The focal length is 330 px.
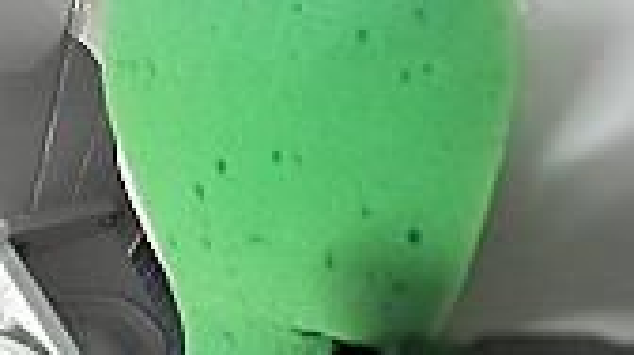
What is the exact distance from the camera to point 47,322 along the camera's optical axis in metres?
0.607

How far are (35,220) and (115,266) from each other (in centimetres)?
24.4

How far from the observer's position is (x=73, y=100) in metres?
0.533

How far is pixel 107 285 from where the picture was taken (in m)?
0.836

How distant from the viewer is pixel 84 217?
2.519 feet

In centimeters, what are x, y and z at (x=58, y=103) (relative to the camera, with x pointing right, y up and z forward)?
(-39.6, 12.2, 51.9)

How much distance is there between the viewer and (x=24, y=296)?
60.4 centimetres

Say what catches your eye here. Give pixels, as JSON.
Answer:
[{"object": "sponge", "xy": [311, 171]}]

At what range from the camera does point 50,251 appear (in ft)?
2.527

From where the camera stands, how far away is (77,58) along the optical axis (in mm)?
486

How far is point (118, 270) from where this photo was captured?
34.39 inches

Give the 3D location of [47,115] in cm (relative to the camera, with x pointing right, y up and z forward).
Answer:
(-41.7, 10.4, 52.3)
